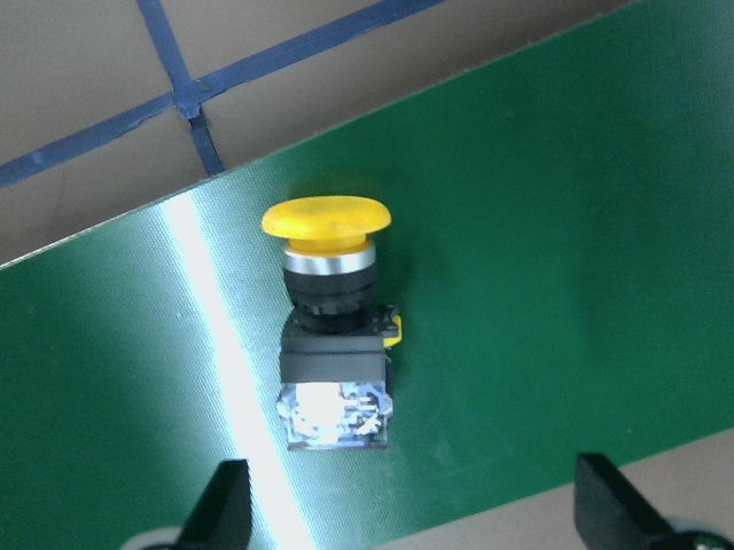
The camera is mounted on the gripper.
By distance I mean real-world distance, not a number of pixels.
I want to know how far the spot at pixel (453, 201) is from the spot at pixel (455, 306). 3.7 cm
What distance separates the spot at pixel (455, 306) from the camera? 18.6 cm
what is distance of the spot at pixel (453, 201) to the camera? 17.9 cm
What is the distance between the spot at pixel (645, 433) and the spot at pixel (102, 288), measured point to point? 20.0 cm
